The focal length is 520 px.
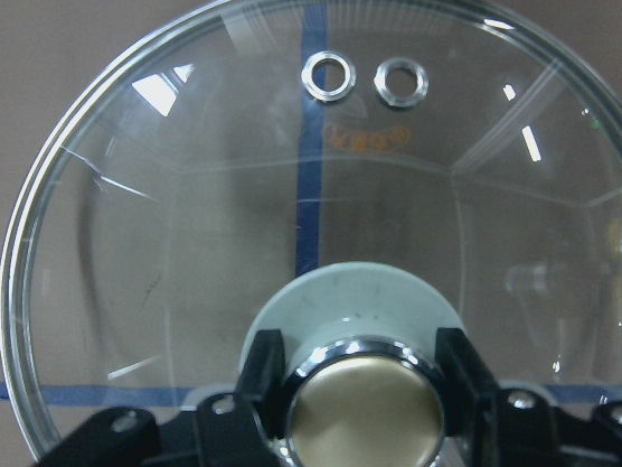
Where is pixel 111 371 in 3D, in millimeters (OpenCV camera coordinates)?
(-86, 60, 228)

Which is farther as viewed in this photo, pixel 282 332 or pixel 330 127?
pixel 330 127

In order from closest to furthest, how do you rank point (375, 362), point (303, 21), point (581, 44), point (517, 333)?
point (375, 362) < point (303, 21) < point (581, 44) < point (517, 333)

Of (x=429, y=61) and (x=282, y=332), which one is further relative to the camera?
(x=429, y=61)

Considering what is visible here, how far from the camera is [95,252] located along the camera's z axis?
20.6cm

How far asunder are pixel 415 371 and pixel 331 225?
0.10m

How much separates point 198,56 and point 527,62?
0.378ft

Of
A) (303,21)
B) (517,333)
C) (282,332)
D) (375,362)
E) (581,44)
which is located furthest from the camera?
(517,333)

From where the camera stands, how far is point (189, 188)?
0.20 metres

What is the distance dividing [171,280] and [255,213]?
0.04 m

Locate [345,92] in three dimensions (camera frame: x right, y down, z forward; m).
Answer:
(0.012, -0.051, 0.190)

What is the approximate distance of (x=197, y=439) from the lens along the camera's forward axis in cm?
10.3

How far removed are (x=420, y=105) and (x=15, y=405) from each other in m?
0.18

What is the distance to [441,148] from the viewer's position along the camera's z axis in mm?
198

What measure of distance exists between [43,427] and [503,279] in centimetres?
18.4

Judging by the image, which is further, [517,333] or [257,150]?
[517,333]

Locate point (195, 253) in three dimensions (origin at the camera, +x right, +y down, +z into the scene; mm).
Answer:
(-46, 8, 211)

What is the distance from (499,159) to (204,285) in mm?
128

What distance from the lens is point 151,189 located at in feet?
0.65

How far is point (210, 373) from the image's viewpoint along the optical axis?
0.23 m

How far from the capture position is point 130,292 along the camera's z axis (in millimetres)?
214

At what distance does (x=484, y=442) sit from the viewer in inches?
3.46

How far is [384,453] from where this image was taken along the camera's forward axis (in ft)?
0.42
